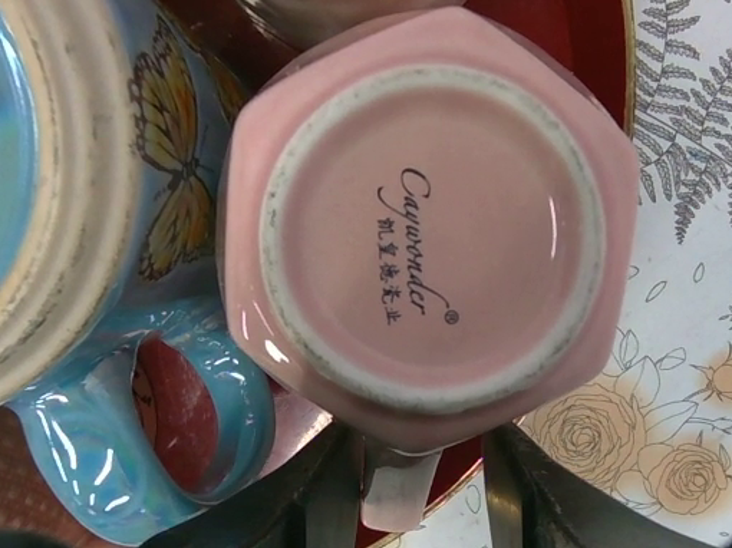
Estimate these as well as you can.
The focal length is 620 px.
### In a horizontally flipped copy of this photo, which side of the pink faceted mug located at (x=429, y=194) would the blue mug located at (x=19, y=121) be on: left or right?
Right.

### If you stood facing the lens, would the pink faceted mug located at (x=429, y=194) be on your right compared to the blue mug located at (x=19, y=121)?
No.

